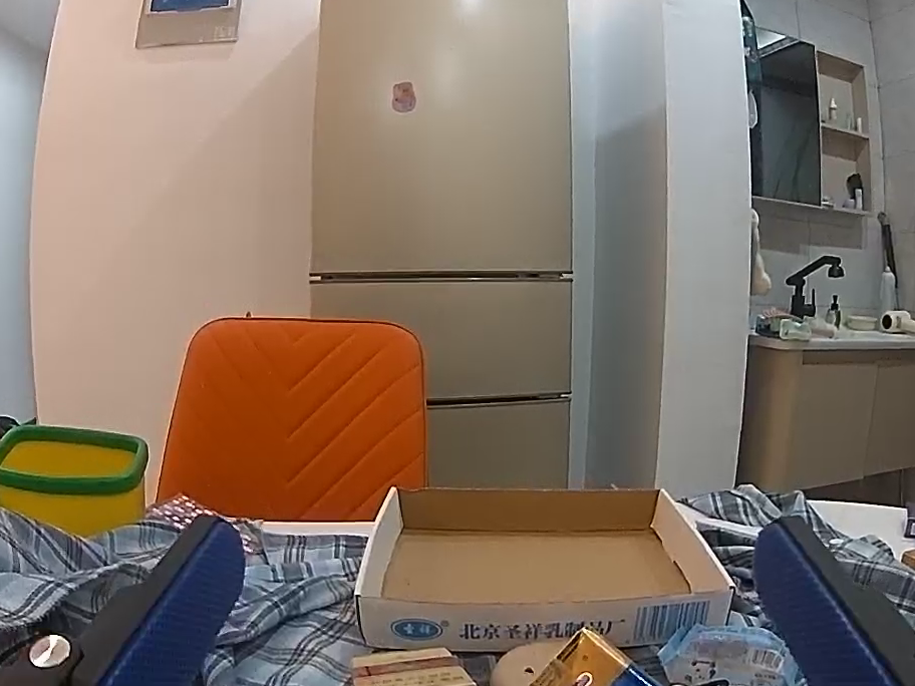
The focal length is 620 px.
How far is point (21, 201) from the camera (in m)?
2.669
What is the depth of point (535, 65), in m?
1.188
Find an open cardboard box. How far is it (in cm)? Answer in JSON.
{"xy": [546, 573], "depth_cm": 45.7}
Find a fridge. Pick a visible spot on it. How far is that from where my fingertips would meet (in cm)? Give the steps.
Where the fingertips would meet: at (499, 503), depth ≈ 13.1 cm
Fridge: at (444, 188), depth ≈ 117.2 cm
Ahead = object depth - fingertip depth = 117.2 - 13.1 = 104.1 cm
Right of the fingertips ≈ -10.7 cm
Down from the fingertips ≈ -33.5 cm
Straight-line distance = sqrt(ahead^2 + right^2 + down^2) = sqrt(104.1^2 + (-10.7)^2 + (-33.5)^2) = 109.9 cm
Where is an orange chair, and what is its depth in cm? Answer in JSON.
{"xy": [298, 426], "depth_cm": 74.5}
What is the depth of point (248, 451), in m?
0.743
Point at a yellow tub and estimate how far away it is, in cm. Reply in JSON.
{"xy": [64, 478], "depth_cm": 36.6}
